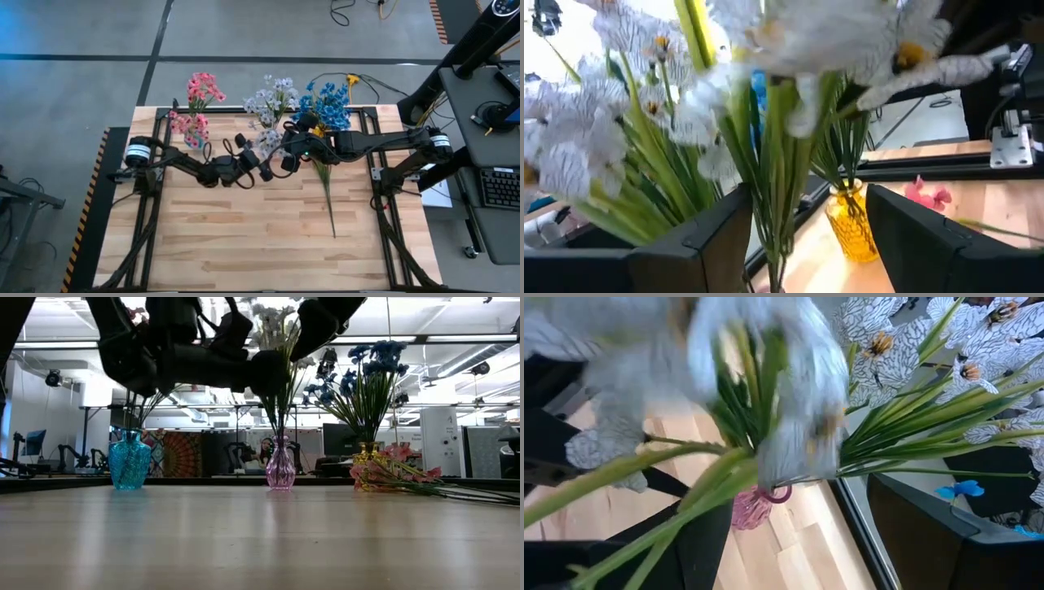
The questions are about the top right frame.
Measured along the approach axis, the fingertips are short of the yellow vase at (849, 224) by 19.0 centimeters.
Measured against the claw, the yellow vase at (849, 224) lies right.
